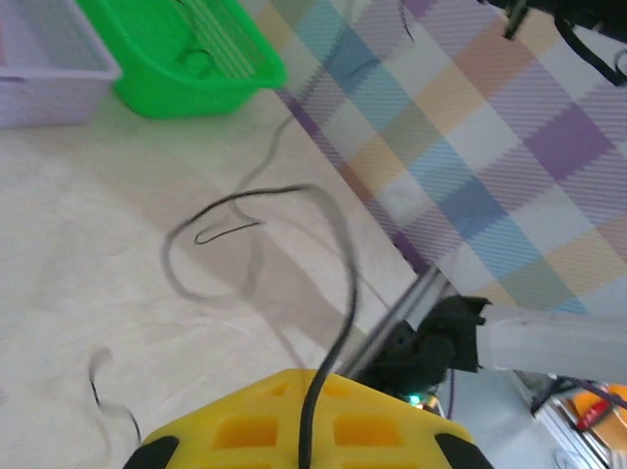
In camera coordinates, the spot at (425, 365) has a depth of 45.0 cm.
Of the spot at (569, 212) and the spot at (349, 118), the camera is closer to the spot at (569, 212).
The depth at the spot at (330, 106) is 80.6 cm.
